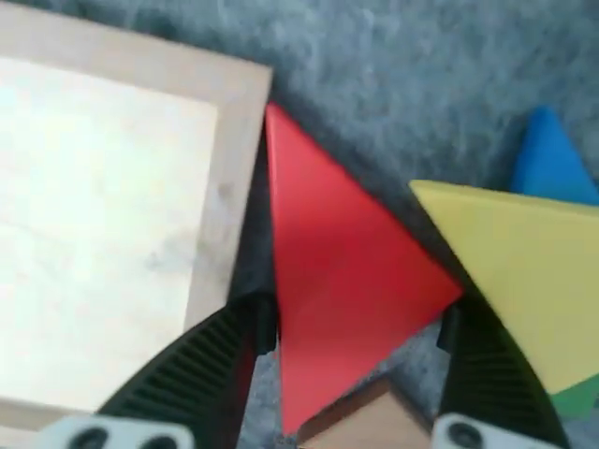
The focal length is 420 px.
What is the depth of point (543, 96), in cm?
9.6
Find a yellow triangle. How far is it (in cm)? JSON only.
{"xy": [527, 248], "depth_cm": 8.8}
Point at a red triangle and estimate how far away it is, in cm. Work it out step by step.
Location: (358, 285)
Opposite edges: (275, 269), (433, 261)
Size in pixels = √((433 − 275)² + (269 − 261)²) = 158 px
Real size ≈ 3.9 cm
Distance from the camera = focal length × real size / size in pixels = 420 × 3.9 / 158 = 10.4 cm
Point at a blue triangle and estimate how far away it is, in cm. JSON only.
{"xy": [549, 170], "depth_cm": 9.4}
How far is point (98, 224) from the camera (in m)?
0.11
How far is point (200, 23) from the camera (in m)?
0.09
